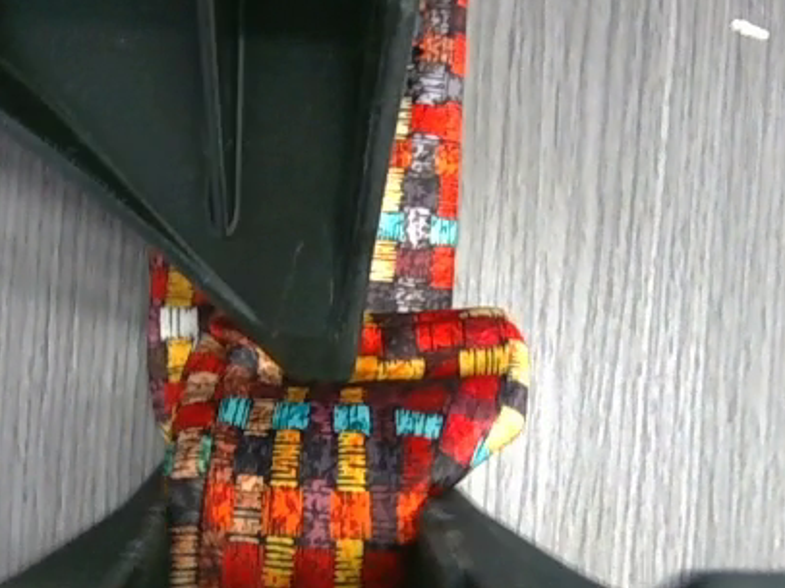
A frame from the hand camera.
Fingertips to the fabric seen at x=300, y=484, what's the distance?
It measures 3.0 cm.
